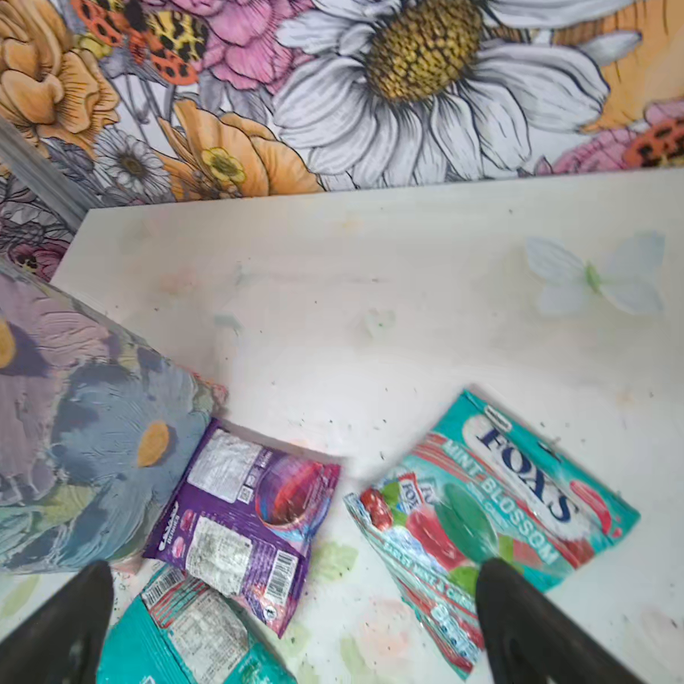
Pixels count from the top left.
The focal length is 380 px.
the purple packet seen at (x=250, y=514) span across	13.9 cm
depth to the purple packet seen at (x=250, y=514)	33.6 cm
closest to lens, the red-green mint packet seen at (x=498, y=520) or the teal packet seen at (x=184, y=640)	the red-green mint packet
